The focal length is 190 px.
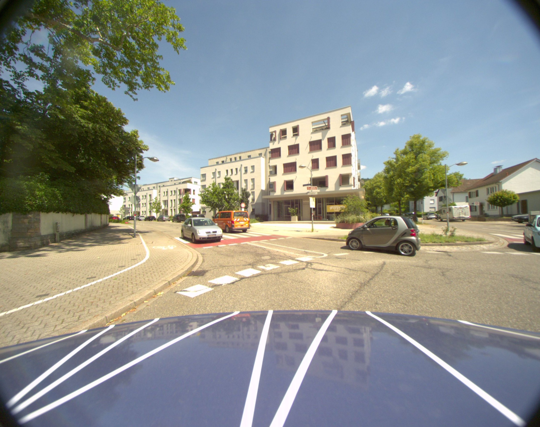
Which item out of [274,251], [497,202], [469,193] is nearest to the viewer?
[274,251]

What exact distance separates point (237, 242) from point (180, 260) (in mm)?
4966

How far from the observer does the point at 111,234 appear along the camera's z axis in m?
14.7

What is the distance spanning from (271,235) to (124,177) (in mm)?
13654

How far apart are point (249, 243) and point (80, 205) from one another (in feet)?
38.3

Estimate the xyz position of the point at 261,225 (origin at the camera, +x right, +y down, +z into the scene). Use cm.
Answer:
(-127, 137, 2682)

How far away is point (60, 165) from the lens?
1144cm

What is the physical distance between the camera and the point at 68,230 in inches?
463

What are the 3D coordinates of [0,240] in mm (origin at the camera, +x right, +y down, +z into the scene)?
(-11467, 1073, 8031)

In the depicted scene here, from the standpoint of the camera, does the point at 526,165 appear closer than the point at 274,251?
No

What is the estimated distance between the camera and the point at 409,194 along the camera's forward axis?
26785mm

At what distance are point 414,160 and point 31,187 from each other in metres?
37.1

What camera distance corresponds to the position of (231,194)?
25.8 m

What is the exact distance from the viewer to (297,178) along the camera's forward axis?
30387mm

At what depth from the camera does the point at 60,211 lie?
1043 centimetres

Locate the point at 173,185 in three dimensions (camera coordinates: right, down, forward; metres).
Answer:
(-30.36, -9.47, 59.16)

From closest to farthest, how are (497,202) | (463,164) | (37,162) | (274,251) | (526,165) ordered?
(274,251)
(37,162)
(463,164)
(497,202)
(526,165)

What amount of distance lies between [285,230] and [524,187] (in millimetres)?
44241

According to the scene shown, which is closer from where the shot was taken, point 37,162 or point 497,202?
point 37,162

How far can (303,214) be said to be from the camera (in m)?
29.9

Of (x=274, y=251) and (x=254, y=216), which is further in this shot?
(x=254, y=216)

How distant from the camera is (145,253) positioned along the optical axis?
8.67 m

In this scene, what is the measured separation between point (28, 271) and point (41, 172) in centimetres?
850
